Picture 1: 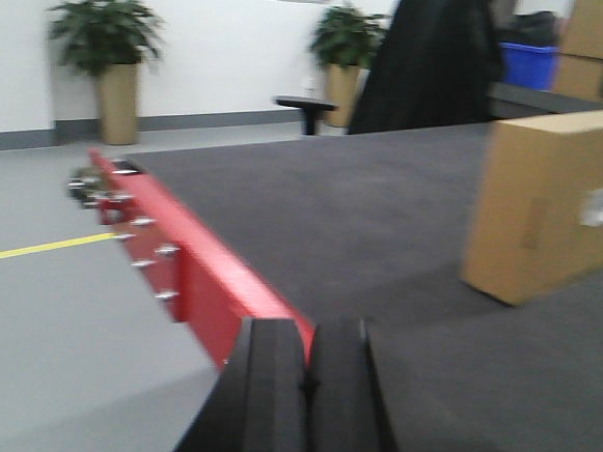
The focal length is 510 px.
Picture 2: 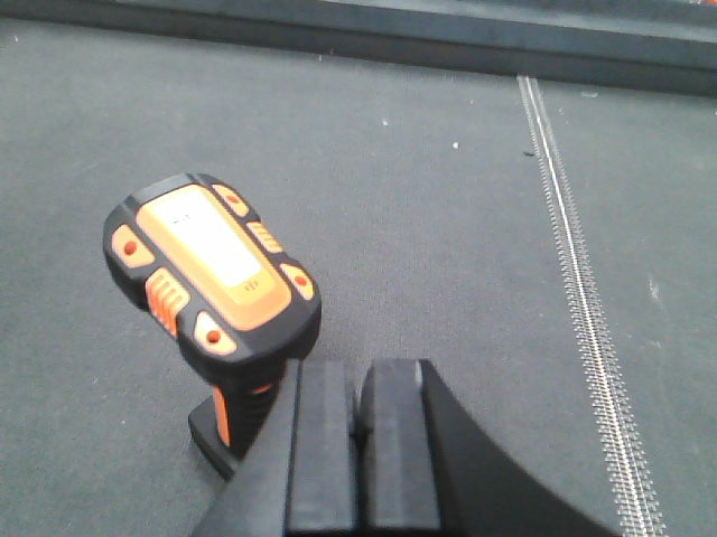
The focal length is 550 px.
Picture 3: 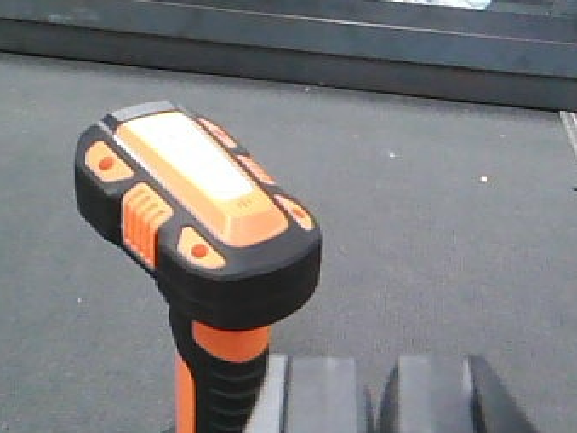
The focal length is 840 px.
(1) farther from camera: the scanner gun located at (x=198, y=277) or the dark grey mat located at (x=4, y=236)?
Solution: The dark grey mat.
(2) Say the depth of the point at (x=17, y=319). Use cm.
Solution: ~55.3 centimeters.
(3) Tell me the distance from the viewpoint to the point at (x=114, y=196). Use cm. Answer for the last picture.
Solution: ~33.4 centimeters.
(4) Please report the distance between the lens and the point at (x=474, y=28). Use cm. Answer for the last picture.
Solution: ~114.6 centimeters.
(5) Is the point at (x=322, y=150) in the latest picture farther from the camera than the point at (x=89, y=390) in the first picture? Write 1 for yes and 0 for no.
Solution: 0
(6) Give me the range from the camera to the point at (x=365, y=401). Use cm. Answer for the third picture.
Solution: ~10.5 centimeters.
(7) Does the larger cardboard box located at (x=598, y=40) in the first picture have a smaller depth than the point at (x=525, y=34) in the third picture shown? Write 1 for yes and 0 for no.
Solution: 0
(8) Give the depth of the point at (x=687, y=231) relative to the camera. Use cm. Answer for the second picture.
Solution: ~57.2 centimeters.
